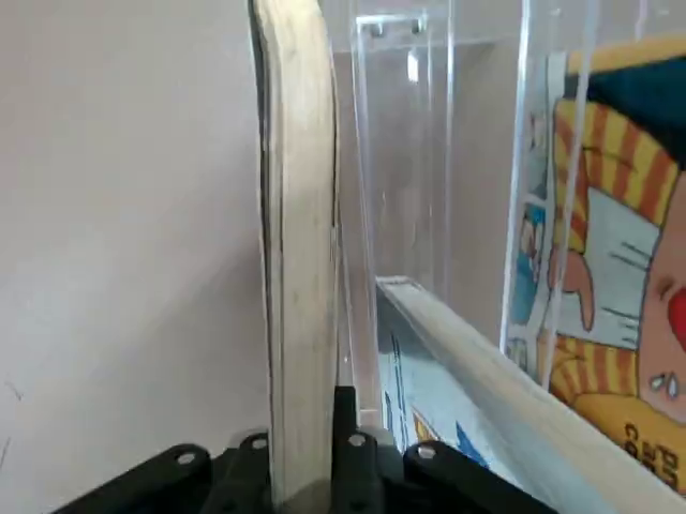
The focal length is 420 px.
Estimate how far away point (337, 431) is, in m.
0.117
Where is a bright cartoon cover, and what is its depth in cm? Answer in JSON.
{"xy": [611, 257], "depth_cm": 11.9}
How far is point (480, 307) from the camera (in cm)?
36.1
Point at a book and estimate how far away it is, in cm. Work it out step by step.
Position in the image: (299, 278)
Edges: (262, 258), (333, 254)
Size in the image = sqrt((333 - 262)^2 + (258 - 254)^2) = 71 px
True size ≈ 1.4 cm
Distance from the camera = focal length * true size / size in the image = 420 * 1.4 / 71 = 8.3 cm
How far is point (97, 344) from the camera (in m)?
0.353
